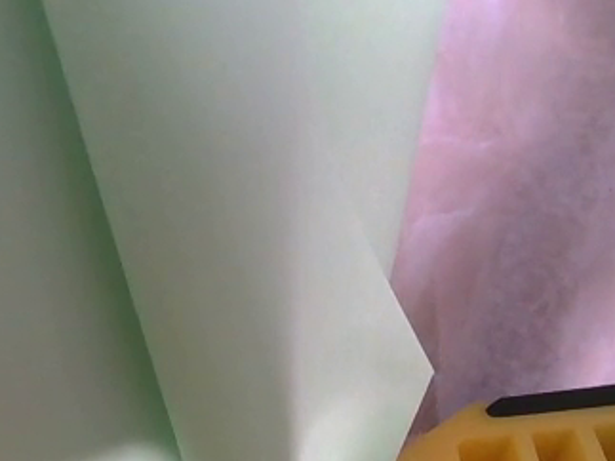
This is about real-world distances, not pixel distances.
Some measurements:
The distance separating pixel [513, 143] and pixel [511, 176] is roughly 0.7 cm.
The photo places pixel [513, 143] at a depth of 15.3 cm.
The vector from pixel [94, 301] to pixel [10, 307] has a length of 1.1 cm.
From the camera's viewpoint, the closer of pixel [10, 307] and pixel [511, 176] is pixel [10, 307].
